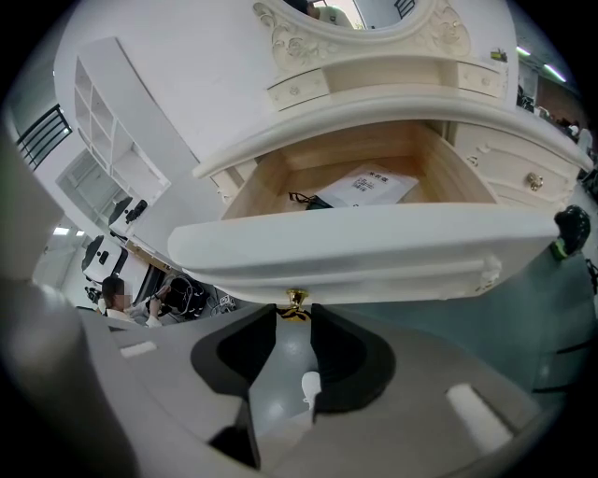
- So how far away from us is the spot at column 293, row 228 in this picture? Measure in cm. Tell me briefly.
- Approximately 8.7 centimetres.
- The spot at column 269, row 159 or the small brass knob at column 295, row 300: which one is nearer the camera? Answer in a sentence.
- The small brass knob at column 295, row 300 is closer to the camera.
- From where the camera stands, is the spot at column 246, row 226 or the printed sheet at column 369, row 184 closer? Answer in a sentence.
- The nearer one is the spot at column 246, row 226.
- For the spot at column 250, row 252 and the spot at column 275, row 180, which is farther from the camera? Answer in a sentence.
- The spot at column 275, row 180 is further.
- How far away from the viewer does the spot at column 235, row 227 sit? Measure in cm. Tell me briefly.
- Approximately 10.6 centimetres.
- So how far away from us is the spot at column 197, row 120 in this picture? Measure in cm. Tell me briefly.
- About 51.8 centimetres.
